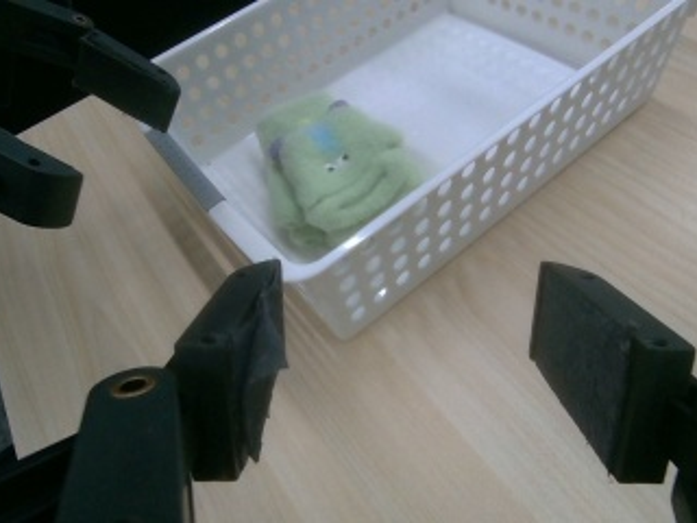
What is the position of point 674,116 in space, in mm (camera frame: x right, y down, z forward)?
(210, -94, 296)

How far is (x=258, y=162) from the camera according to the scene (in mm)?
352

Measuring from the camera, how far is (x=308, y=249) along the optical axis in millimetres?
291

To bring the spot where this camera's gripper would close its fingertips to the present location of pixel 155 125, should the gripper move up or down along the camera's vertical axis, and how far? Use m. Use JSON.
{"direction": "up", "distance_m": 0.063}

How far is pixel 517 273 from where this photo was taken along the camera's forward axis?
25.9 cm

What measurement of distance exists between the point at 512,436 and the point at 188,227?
242mm

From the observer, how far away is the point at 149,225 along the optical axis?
1.111 feet

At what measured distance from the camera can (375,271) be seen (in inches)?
8.76

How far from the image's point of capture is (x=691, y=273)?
0.782 ft

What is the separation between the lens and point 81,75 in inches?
7.47

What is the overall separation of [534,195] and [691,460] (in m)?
0.241

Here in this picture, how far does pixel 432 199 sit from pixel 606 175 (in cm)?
14.3

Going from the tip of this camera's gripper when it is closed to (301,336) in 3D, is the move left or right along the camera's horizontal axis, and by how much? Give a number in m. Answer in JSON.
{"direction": "left", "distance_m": 0.039}

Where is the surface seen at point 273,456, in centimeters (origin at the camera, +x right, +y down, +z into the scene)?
(-3.6, 9.5, 23.2)

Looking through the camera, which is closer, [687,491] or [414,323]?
[687,491]

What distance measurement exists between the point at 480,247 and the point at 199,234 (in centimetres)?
18.5

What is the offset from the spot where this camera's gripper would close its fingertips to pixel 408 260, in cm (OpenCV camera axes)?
(1.7, -0.7, 12.4)

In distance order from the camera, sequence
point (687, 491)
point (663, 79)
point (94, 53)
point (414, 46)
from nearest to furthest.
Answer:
1. point (687, 491)
2. point (94, 53)
3. point (663, 79)
4. point (414, 46)

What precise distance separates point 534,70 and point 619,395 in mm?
336

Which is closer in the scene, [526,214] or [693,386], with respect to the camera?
[693,386]

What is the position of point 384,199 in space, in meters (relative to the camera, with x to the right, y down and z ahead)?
(0.020, -0.034, 0.256)

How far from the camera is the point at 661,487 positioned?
0.192 meters

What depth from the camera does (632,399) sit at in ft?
0.225

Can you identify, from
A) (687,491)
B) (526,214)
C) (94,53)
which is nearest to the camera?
(687,491)

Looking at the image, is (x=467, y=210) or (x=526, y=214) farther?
(x=526, y=214)

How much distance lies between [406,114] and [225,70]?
0.132 m

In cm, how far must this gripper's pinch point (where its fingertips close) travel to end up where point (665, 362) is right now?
5.7
